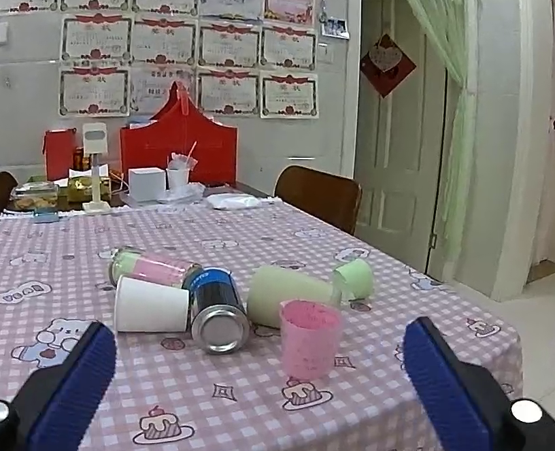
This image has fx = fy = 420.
From this vantage point, how far off is the spot at pixel (430, 282)? Give it in metres. Format: JSON
Answer:
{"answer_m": 0.69}
Which one is farther, camera-wise: the spot at pixel (314, 149) or the spot at pixel (9, 413)? Format: JSON
Answer:
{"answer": "spot at pixel (314, 149)"}
Is the spot at pixel (522, 200) more than 0.88 meters from where the picture was taken? Format: JSON
Answer:
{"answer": true}
